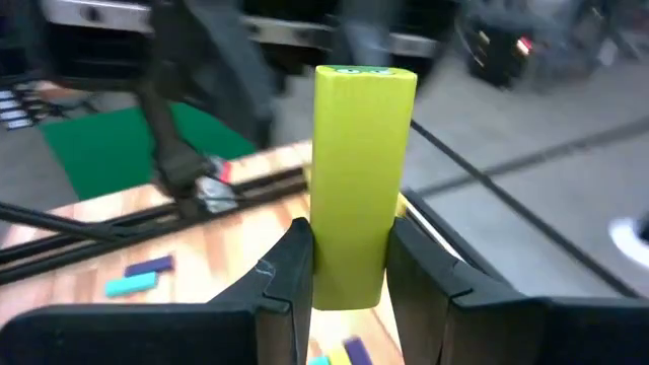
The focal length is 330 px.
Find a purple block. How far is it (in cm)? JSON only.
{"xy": [158, 265], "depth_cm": 56.0}
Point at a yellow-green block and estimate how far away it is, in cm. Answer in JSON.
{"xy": [363, 94], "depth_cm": 7.8}
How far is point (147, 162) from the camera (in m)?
1.50
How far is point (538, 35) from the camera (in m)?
2.80
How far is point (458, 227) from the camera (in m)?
1.73
